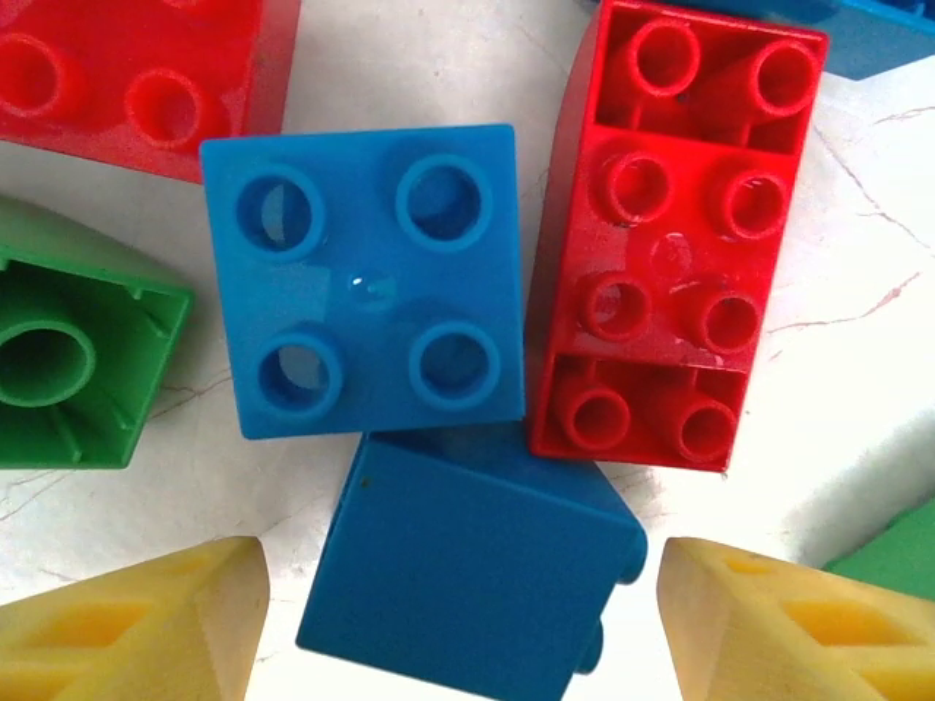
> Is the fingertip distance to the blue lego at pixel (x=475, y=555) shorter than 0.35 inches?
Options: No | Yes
No
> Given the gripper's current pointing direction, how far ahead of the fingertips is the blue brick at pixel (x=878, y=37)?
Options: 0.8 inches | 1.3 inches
0.8 inches
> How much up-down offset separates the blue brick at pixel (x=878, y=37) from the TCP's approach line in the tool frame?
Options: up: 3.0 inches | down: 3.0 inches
up: 3.0 inches
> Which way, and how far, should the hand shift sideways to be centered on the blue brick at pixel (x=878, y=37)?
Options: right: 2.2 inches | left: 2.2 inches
right: 2.2 inches
